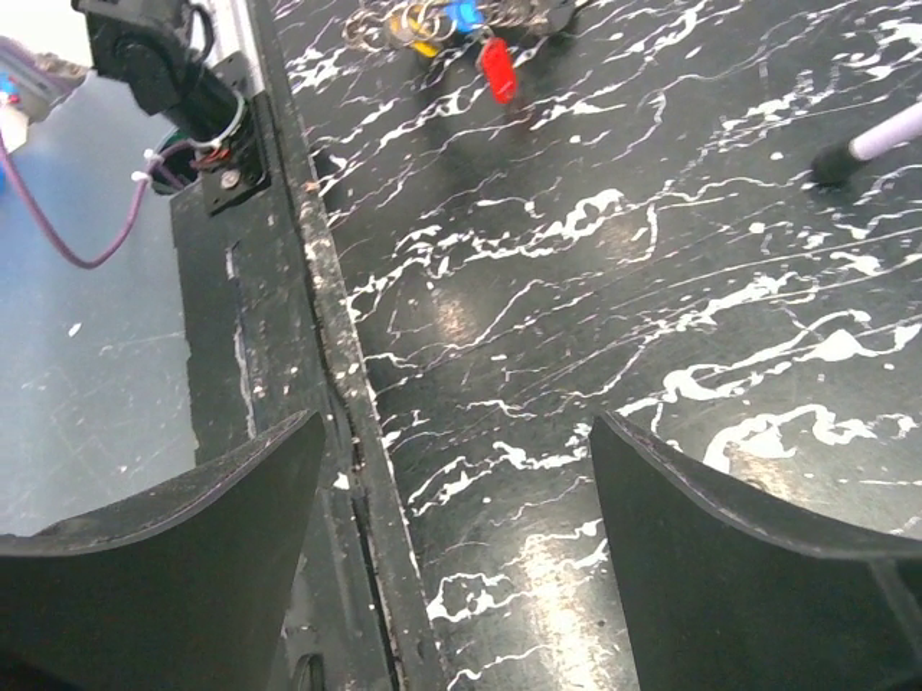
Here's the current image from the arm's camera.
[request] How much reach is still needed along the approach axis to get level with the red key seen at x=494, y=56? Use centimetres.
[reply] Roughly 34.3 cm
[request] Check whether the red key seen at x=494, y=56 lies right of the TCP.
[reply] Yes
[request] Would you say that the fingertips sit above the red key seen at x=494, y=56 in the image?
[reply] No
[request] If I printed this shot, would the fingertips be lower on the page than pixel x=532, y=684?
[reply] No
